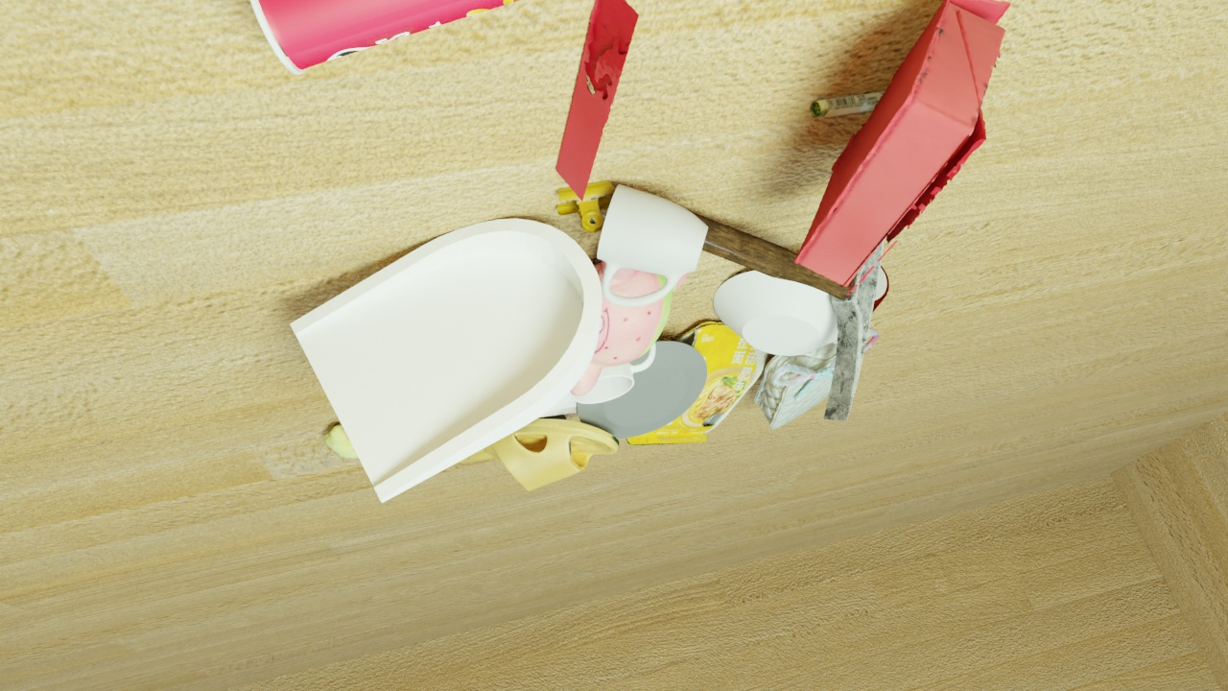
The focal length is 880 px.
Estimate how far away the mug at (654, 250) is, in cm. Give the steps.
Edge pixels: (656, 195), (621, 306)
Real size ≈ 10.8 cm
Apparent size = √((656 - 621)² + (306 - 195)²) = 116 px
Depth = focal length · real size / apparent size = 880 · 10.8 / 116 = 81.9 cm
